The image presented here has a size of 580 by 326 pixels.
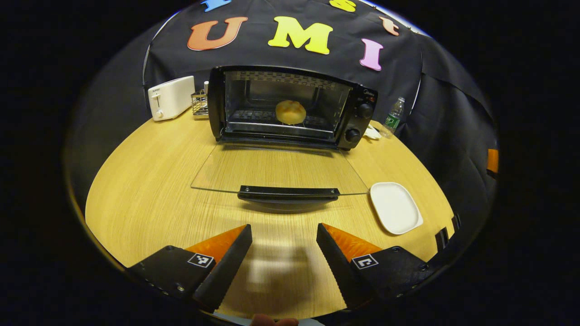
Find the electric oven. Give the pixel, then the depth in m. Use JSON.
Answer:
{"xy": [352, 124], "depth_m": 0.264}

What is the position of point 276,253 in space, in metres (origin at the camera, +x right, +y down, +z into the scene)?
(-0.016, 0.117, 0.143)

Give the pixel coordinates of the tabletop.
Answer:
(149, 190)

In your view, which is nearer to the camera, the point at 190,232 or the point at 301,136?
the point at 190,232

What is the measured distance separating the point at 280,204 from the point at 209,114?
21.8 cm

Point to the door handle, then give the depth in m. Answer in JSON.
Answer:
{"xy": [288, 193], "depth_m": 0.170}

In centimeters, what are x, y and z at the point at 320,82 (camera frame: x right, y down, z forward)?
(5.5, -17.4, 21.7)

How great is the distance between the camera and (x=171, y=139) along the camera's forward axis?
26.6 centimetres

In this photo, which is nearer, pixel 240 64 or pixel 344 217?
pixel 344 217

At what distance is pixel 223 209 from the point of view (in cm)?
17.5

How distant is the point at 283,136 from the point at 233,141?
10.1cm

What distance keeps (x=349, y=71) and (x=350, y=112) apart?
585mm

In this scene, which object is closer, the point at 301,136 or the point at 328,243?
the point at 328,243

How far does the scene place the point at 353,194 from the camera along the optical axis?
0.750 ft

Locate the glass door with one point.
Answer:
(278,167)

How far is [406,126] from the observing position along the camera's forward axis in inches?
28.11

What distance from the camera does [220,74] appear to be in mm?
173

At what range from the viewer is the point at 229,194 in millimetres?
197

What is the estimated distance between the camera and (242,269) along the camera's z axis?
11.7 centimetres

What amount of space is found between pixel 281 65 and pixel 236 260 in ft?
2.504

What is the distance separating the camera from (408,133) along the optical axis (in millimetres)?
712
